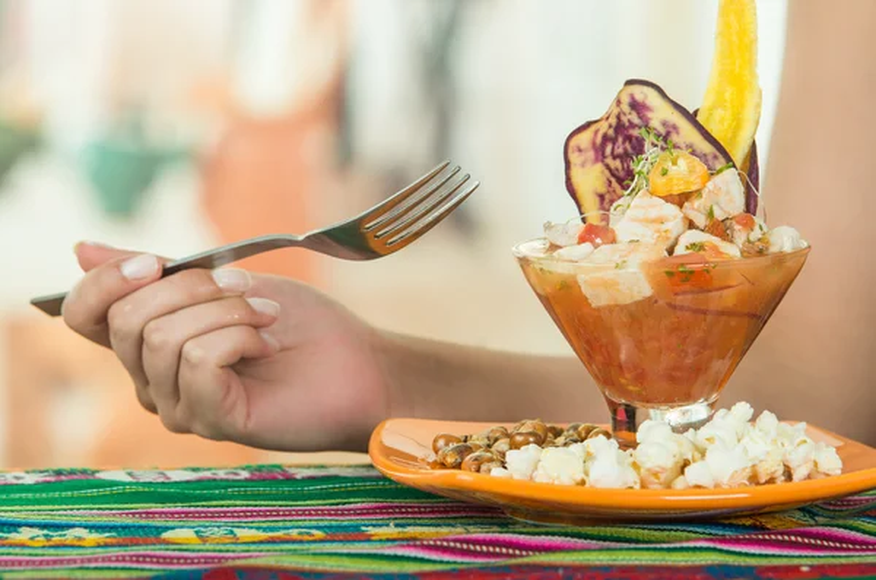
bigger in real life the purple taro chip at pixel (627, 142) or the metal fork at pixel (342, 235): the metal fork
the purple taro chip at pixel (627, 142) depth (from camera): 651 millimetres
